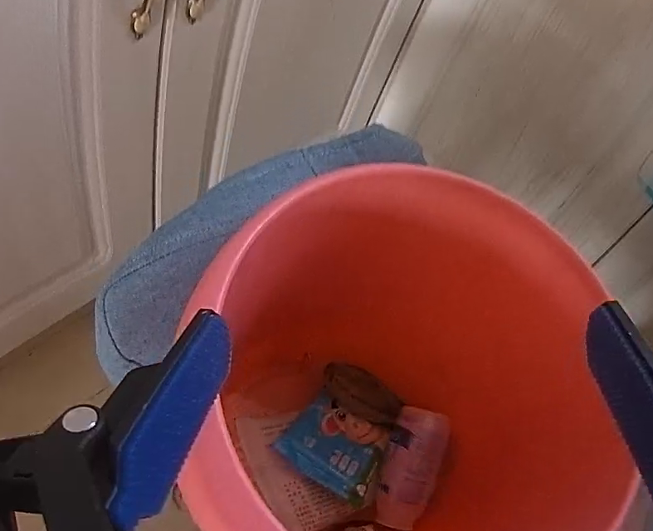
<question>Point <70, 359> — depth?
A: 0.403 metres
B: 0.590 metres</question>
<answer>B</answer>
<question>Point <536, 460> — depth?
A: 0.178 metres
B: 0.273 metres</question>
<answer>B</answer>
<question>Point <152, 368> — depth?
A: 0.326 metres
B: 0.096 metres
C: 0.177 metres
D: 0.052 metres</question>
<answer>B</answer>
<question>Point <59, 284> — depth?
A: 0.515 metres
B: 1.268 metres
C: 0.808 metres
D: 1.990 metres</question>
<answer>A</answer>
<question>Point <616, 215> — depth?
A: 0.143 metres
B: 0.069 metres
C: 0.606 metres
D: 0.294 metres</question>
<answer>C</answer>
